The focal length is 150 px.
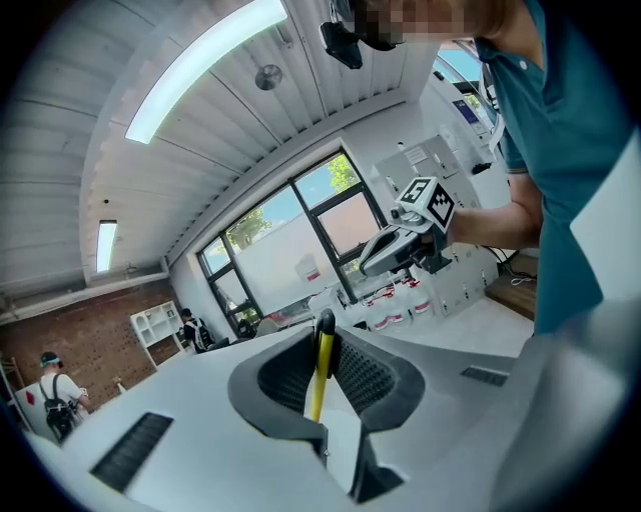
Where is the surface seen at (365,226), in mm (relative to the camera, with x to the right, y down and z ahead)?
(737, -526, 2647)

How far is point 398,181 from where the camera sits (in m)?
1.60

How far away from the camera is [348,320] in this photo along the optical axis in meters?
2.32

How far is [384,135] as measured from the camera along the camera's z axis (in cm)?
209.3

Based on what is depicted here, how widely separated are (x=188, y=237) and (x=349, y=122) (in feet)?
13.30

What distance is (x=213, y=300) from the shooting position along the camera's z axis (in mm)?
3248

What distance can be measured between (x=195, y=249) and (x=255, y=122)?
324.7cm

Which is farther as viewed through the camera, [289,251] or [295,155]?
[289,251]

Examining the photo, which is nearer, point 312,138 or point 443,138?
point 443,138

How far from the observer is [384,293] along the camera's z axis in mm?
2188

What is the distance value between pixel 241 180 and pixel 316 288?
2.33m

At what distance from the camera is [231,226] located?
10.179 ft

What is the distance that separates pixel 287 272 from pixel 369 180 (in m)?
2.29

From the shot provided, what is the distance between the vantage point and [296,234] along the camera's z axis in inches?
113.20

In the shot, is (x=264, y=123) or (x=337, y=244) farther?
(x=337, y=244)

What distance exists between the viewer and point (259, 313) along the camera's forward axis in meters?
3.20

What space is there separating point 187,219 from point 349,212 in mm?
3316

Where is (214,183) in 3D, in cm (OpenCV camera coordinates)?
(-189.2, -125.2, 213.4)

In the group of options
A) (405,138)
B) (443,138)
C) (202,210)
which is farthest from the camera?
(202,210)

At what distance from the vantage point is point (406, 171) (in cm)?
156.5

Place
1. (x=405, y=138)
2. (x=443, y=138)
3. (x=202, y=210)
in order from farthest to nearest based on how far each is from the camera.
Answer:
(x=202, y=210) → (x=405, y=138) → (x=443, y=138)

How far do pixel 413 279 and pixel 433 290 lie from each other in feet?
2.09

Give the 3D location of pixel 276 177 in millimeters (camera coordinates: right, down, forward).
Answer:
(-842, -1396, 2452)
